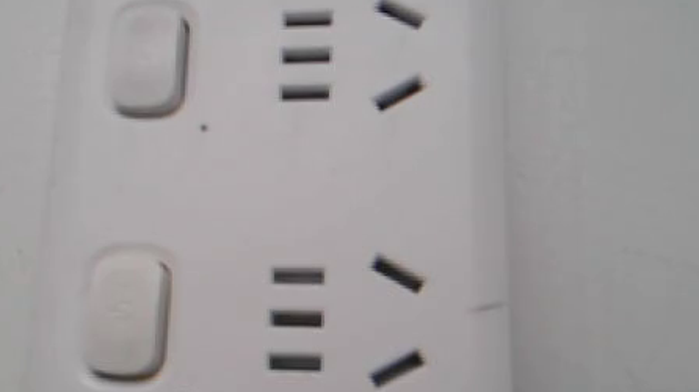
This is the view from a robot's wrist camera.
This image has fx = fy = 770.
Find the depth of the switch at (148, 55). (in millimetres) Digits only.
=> 122
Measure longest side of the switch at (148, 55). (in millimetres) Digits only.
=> 19
